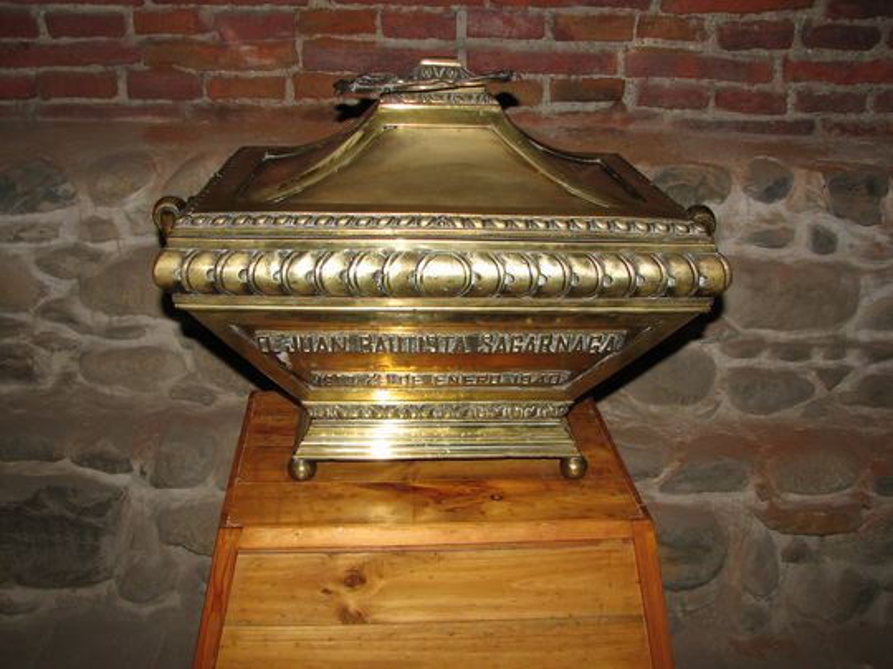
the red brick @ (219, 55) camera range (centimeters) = 155
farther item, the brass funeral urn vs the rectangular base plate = rectangular base plate
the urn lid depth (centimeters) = 109
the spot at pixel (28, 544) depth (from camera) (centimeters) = 167
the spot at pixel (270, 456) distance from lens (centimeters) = 128
